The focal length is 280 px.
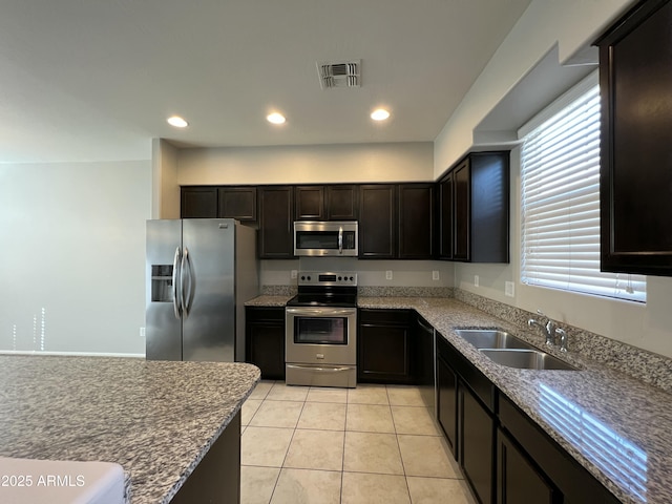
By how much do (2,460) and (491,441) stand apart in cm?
163

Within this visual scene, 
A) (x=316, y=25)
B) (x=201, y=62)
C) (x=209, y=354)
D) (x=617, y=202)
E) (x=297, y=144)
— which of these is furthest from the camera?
(x=297, y=144)

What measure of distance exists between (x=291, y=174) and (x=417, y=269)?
1.93 m

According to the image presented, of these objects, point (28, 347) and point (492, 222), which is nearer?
point (492, 222)

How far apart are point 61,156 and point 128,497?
484 centimetres

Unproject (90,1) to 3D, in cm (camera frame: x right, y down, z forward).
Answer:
(-125, -127, 144)

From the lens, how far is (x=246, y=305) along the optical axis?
10.1 feet

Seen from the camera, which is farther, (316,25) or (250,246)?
(250,246)

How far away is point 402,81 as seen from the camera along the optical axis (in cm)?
210

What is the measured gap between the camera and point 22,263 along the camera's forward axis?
3859 millimetres

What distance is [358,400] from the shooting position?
2727mm

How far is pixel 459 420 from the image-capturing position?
174 centimetres

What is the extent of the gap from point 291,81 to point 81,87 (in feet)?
5.33

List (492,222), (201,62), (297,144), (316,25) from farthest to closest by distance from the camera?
1. (297,144)
2. (492,222)
3. (201,62)
4. (316,25)

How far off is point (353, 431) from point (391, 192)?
243 cm

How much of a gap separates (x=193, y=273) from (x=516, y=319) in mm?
2890

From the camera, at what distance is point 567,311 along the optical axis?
1.69m

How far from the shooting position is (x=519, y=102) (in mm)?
1786

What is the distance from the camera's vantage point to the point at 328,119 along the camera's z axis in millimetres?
2705

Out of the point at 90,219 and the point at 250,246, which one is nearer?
the point at 250,246

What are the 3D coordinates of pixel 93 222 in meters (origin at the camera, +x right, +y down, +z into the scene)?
(-3.30, -0.41, 3.86)

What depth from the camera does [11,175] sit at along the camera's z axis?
3.89 meters

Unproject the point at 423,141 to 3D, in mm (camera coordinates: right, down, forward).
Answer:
(1017, -1284, 3285)
